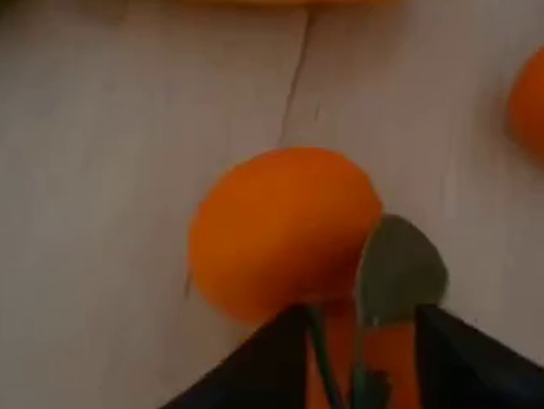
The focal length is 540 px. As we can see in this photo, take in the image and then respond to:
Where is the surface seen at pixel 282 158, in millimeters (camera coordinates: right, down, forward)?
(2, -10, 117)

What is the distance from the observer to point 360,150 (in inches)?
5.93

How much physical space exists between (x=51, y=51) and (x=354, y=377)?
0.367 ft

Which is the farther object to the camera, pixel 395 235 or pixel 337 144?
pixel 337 144

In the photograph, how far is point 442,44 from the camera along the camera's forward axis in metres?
0.157

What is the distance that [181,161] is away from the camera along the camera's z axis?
0.146 meters

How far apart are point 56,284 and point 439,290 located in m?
0.093

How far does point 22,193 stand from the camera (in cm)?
14.1

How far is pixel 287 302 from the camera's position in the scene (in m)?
0.108

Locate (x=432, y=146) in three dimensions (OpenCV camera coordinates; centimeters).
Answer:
(4.6, -1.6, 15.3)

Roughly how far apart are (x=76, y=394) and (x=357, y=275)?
0.080 meters

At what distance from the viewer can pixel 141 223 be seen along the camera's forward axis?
0.143m

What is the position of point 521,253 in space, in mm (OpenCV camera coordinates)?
(73, 14, 151)

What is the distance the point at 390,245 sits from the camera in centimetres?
10.7

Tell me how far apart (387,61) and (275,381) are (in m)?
0.110

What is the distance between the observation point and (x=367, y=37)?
0.508 ft

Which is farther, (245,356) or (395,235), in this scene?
(395,235)

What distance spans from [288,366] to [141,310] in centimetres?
7.3

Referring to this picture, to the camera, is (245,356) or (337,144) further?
(337,144)

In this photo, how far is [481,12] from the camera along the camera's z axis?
0.523ft

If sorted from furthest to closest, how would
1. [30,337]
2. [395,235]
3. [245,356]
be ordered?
[30,337] → [395,235] → [245,356]

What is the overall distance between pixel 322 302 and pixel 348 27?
8.5 centimetres

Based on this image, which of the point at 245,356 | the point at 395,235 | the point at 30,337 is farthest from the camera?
the point at 30,337
